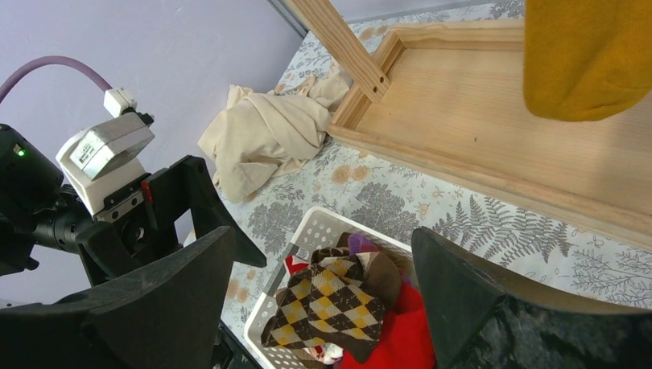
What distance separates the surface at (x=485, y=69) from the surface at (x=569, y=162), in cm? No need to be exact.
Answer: ~20 cm
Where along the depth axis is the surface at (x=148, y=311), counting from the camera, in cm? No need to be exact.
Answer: ~8 cm
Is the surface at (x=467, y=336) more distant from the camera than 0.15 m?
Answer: No
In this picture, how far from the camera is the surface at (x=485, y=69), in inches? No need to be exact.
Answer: ~21 in
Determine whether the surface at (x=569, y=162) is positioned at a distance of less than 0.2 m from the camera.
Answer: No
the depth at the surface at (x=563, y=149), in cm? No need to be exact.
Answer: ~41 cm
